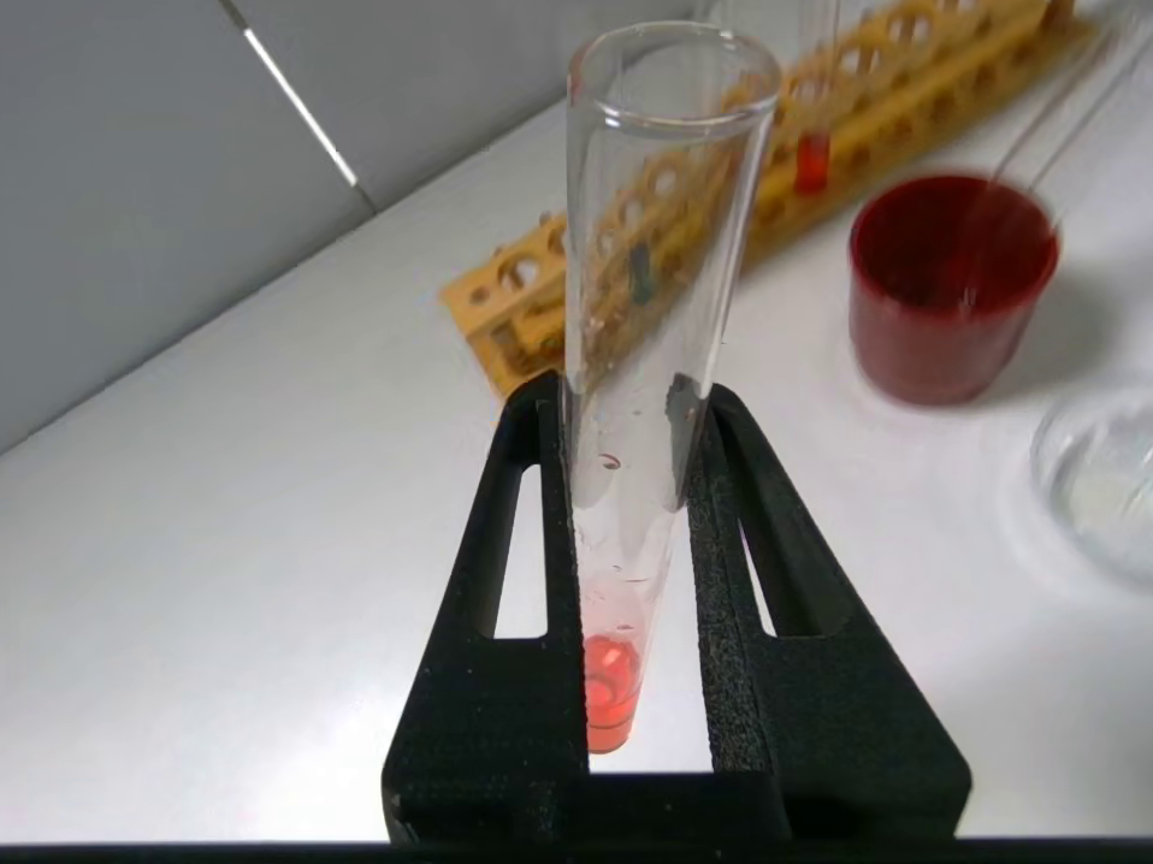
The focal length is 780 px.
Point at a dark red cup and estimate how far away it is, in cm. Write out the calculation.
Pixel: (955, 240)
Endpoints: (954, 176), (954, 402)
Apparent size = 402 − 176 = 226 px
Physical size ≈ 10.6 cm
Depth = focal length × physical size / apparent size = 780 × 10.6 / 226 = 36.6 cm
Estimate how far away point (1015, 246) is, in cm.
34.7
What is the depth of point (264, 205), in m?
0.549
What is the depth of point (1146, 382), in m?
0.368
